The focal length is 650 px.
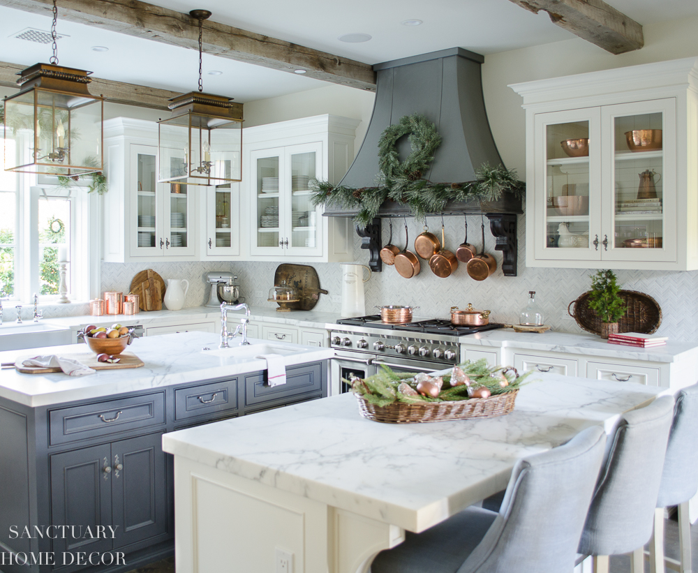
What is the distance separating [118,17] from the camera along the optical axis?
134 inches

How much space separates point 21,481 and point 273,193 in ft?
11.3

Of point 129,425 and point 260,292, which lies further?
point 260,292

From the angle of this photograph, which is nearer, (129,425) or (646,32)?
(129,425)

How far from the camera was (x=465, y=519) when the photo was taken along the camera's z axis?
6.39ft

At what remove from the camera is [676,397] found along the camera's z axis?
89.6 inches

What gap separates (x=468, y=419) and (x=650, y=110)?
8.01 feet

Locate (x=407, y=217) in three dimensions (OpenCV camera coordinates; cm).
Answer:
(46, -54, 514)

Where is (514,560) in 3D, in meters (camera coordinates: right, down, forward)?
(0.38, 0.64, 1.52)

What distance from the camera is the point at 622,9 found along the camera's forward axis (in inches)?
146

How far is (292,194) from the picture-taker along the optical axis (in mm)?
5527

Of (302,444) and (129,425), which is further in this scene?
(129,425)

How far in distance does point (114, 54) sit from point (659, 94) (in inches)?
143

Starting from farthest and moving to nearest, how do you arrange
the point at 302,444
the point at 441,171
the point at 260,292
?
the point at 260,292
the point at 441,171
the point at 302,444

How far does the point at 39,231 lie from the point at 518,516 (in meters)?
5.06

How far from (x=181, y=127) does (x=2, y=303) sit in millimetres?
2804

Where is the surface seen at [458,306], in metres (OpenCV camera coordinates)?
(0.82, 0.15, 4.94)

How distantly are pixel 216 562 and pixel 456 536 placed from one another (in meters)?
0.70

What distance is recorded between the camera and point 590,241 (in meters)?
3.91

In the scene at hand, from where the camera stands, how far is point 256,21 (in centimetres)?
394

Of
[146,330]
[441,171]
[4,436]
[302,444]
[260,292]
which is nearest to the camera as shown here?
[302,444]

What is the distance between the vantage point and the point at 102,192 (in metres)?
5.60

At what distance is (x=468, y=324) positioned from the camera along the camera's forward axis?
452cm
